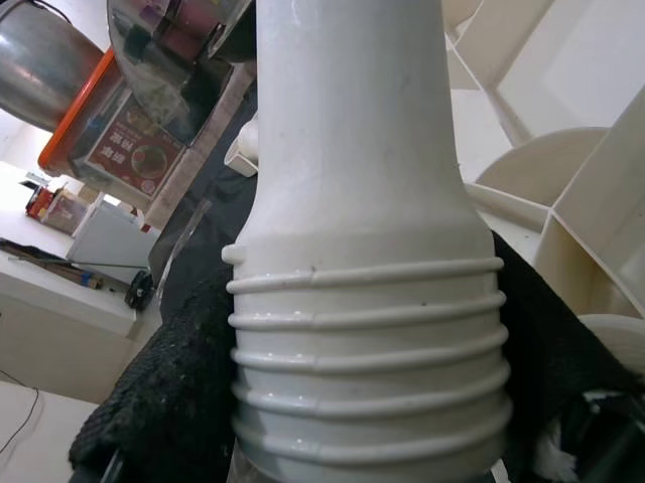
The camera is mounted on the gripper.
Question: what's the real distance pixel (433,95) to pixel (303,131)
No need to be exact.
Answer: Looks like 23 mm.

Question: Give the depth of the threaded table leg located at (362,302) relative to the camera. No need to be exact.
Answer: Approximately 60 mm.

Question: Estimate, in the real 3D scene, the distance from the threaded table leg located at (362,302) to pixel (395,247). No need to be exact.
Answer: They're about 9 mm apart.

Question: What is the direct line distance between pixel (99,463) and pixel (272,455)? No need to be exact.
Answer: Around 24 mm.

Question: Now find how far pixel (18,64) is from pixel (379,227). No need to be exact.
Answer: I get 1186 mm.

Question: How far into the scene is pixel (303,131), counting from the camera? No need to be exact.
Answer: About 68 mm from the camera.

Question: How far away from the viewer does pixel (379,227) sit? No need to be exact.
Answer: The camera is 61 mm from pixel (379,227).

